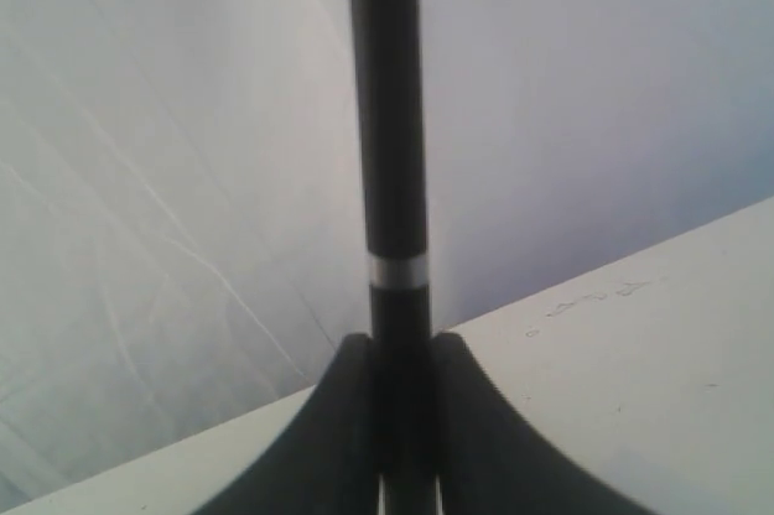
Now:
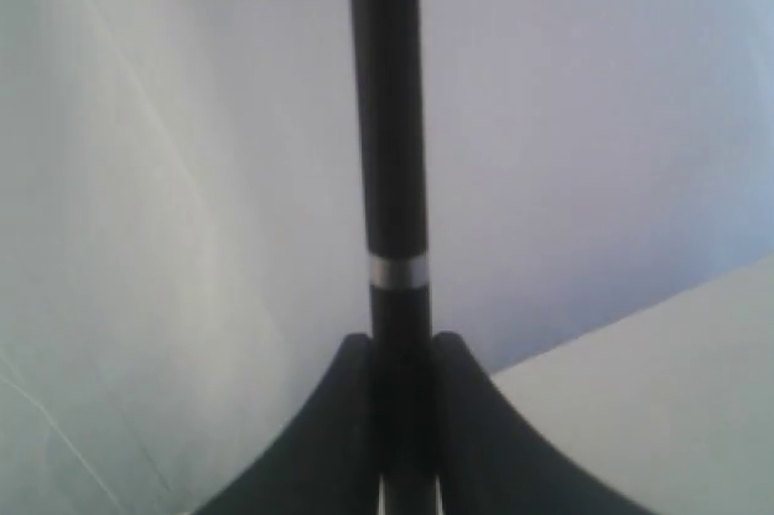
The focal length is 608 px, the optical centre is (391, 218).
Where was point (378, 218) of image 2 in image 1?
moved
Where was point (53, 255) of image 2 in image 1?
[211, 121]
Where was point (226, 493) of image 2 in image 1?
on the gripper
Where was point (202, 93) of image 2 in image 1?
out of view
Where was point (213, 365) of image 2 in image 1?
hidden
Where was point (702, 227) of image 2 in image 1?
out of view
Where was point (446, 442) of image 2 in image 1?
on the gripper
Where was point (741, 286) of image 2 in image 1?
out of view
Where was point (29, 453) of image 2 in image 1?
[210, 314]
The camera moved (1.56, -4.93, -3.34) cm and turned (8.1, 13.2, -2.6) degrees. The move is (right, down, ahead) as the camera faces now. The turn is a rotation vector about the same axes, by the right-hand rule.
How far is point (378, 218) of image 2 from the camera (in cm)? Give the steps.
Same point in image 1: it moved, so can't triangulate
Estimated depth ≈ 9.0 cm
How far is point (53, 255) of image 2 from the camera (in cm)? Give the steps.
Same point in image 1: (211, 121)
Lens distortion: small
Corrected for the turn = (211, 121) rotated by (-8.1, -13.2, 2.6) degrees = (51, 191)
Shift in y = 191 - 255 = -64 px
Pixels from centre = 191 - 218 = -27 px
Depth = (focal length · move down - pixels from centre · move ahead) / shift = (608 · (-4.93) - (-27) · (-3.34)) / (-64) = (-2997.44 - 90.18) / (-64) = -3087.62 / (-64) = 48.2 cm
